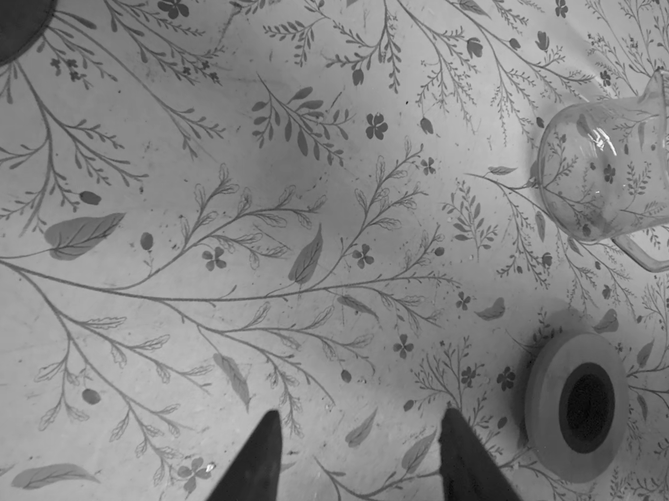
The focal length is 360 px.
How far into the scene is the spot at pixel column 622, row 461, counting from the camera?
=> It's about 314 millimetres away.
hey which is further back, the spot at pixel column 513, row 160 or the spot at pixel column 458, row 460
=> Looks like the spot at pixel column 513, row 160.
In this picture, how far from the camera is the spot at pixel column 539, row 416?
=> 245 millimetres, roughly.
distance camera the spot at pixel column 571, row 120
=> 249 millimetres or so.
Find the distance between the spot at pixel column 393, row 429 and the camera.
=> Somewhere near 238 millimetres.
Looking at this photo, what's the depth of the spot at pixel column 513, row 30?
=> The camera is 268 millimetres from the spot at pixel column 513, row 30.
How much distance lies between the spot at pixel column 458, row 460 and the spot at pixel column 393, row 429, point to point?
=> About 173 millimetres apart.
